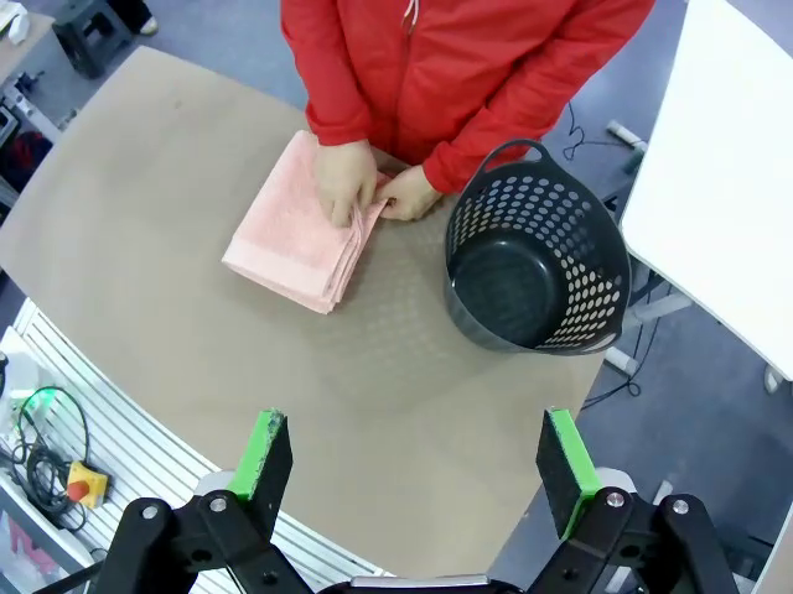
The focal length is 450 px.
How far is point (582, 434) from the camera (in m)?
1.569
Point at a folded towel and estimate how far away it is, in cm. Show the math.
Position in the image: (297, 229)
Edges: (257, 195), (363, 247)
Apparent span = √((363 − 257)² + (247 − 195)²) = 118 px
True span ≈ 18.6 cm
Depth = focal length × true span ÷ apparent span = 450 × 18.6 ÷ 118 = 70.9 cm
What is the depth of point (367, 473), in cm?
65.2
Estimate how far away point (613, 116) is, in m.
1.895
